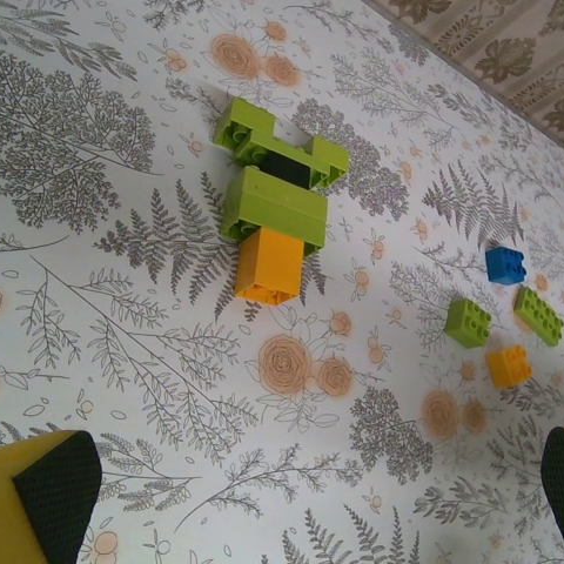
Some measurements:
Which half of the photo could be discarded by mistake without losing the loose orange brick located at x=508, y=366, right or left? Left
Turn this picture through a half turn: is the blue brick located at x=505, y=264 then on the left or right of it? Left
